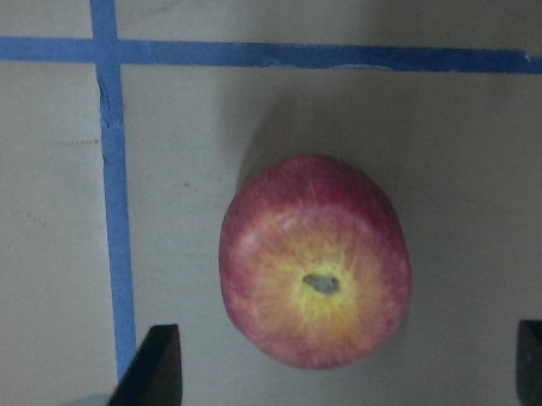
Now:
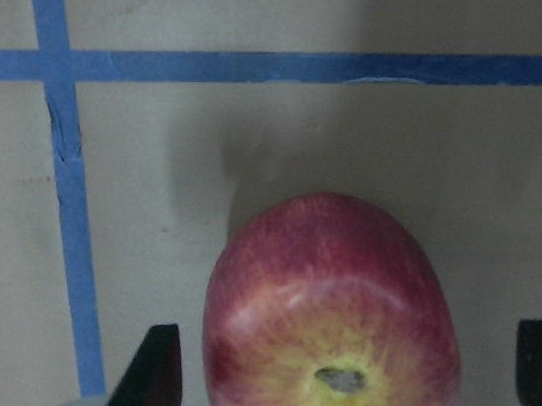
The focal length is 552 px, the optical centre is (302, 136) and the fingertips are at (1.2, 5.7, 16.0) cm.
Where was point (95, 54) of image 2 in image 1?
[137, 42]
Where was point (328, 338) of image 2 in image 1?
[312, 250]
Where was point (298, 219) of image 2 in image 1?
[292, 169]
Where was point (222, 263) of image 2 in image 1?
[234, 205]
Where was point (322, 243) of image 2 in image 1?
[310, 184]
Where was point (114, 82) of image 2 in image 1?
[152, 65]
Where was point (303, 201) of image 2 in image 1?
[296, 159]
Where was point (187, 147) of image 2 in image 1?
[207, 118]
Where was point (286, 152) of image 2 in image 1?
[285, 123]
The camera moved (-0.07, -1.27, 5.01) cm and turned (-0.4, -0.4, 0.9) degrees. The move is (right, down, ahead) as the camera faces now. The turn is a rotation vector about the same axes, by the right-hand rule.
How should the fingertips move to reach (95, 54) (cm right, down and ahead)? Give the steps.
Same point in image 1: (137, 42)
Lens distortion: small
Corrected for the turn = (137, 42) rotated by (0.4, 0.4, -0.9) degrees = (140, 41)
Parallax in x = 140 − 95 = 45 px
Pixels from centre = 140 − 302 = -162 px
Depth = (focal length × move right − pixels from centre × move ahead) / parallax = (552 × (-0.07) − (-162) × 5.01) / 45 = (-38.64 − (-811.62)) / 45 = 772.98 / 45 = 17.2 cm
Right of the camera = (x − centre x) × depth / focal length = (95 − 302) × 17.2 / 552 = -6.4 cm
Down from the camera = (y − centre y) × depth / focal length = (54 − 136) × 17.2 / 552 = -2.6 cm
From the fingertips = (right, down, depth) − fingertips = (-6.4, -2.6, 17.2) − (1.2, 5.7, 16.0) = (-7.6, -8.3, 1.2) cm
Between the fingers? no
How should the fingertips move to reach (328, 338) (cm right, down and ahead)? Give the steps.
Same point in image 1: (312, 250)
Lens distortion: small
Corrected for the turn = (312, 250) rotated by (0.4, 0.4, -0.9) degrees = (318, 246)
Parallax in y = 246 − 338 = -92 px
Pixels from centre = 246 − 136 = 110 px
Depth = (focal length × move down − pixels from centre × move ahead) / parallax = (552 × (-1.27) − 110 × 5.01) / (-92) = (-701.04 − 551.1) / (-92) = -1252.14 / (-92) = 13.6 cm
Right of the camera = (x − centre x) × depth / focal length = (328 − 302) × 13.6 / 552 = 0.6 cm
Down from the camera = (y − centre y) × depth / focal length = (338 − 136) × 13.6 / 552 = 5.0 cm
From the fingertips = (right, down, depth) − fingertips = (0.6, 5.0, 13.6) − (1.2, 5.7, 16.0) = (-0.6, -0.7, -2.4) cm
Between the fingers? maybe
